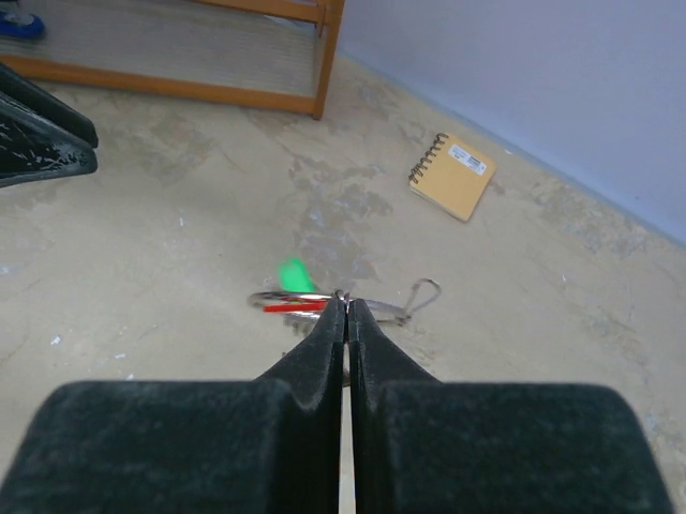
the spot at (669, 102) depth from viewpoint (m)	0.463
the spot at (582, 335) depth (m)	0.467
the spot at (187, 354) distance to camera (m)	0.375
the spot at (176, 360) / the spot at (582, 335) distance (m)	0.425
